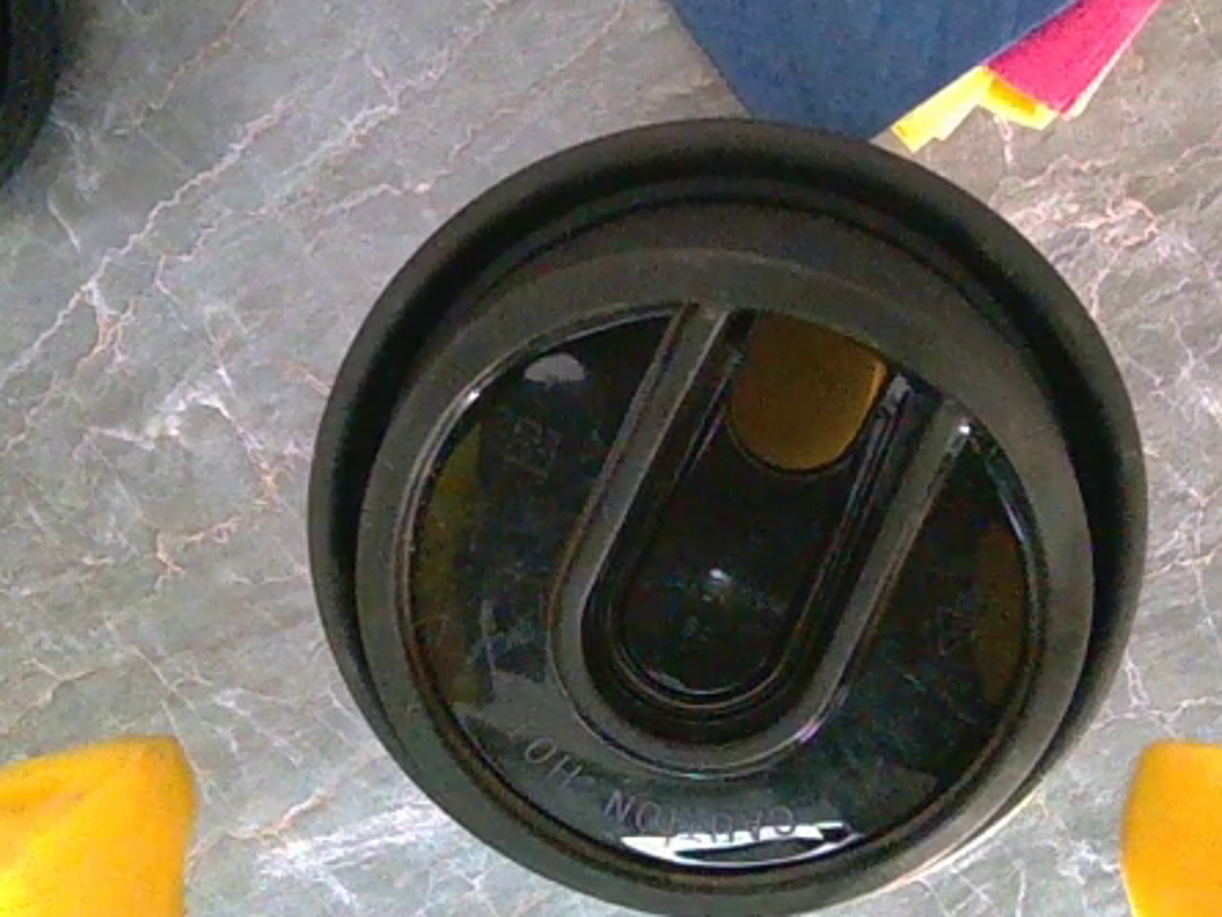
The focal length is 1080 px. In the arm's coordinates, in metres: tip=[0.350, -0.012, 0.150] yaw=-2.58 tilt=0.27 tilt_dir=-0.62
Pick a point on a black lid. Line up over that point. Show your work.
Black lid: at (730, 593)
Going straight down, the gripper lands at: (677, 708)
Gap right in the picture ≈ 0.005 m
Gap up in the picture ≈ 0.012 m
Picture right, in the arm's axes = (cos(yaw), sin(yaw)) = (cos(-2.58), sin(-2.58)) = (-0.846, -0.533)
Picture up, in the arm's axes = (-sin(yaw), cos(yaw)) = (0.533, -0.846)
Move = gap right × picture right + gap up × picture up = 0.005 × (-0.846, -0.533) + 0.012 × (0.533, -0.846) = (0.002, -0.013) m
New position = tip + move = (0.350, -0.012) + (0.002, -0.013) = (0.352, -0.025) m
Distance to move = √(0.002² + (-0.013)²) = 0.013 m
Lined up before moving (within 0.02 m)? 0.013 < 0.02, so yes
